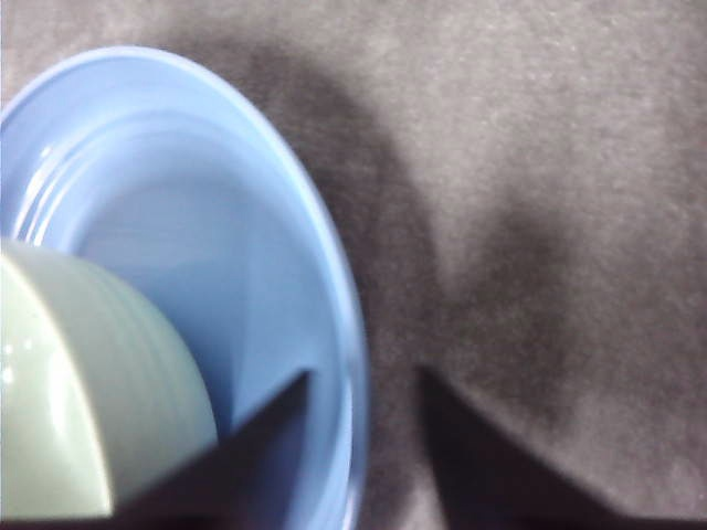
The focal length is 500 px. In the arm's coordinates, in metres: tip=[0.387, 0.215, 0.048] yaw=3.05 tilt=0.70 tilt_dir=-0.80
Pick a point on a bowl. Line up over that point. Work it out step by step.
Bowl: pixel (77, 377)
Where the gripper would land: (391, 376)
Offset right in the image ~ -0.053 m
Offset up in the image ~ 0.001 m
Image right, in the arm's axes = (cos(yaw), sin(yaw)) = (cos(3.05), sin(3.05)) = (-0.996, 0.091)
Image up, in the arm's axes = (-sin(yaw), cos(yaw)) = (-0.091, -0.996)
Move = offset right * image right + offset up * image up = -0.053 * (-0.996, 0.091) + 0.001 * (-0.091, -0.996) = (0.053, -0.006) m
Target = tip + move = (0.387, 0.215) + (0.053, -0.006) = (0.440, 0.209) m
Length of the move = sqrt(0.053**2 + (-0.006)**2) = 0.053 m
Lined up before the move (within 0.02 m)? 0.053 >= 0.02, so no
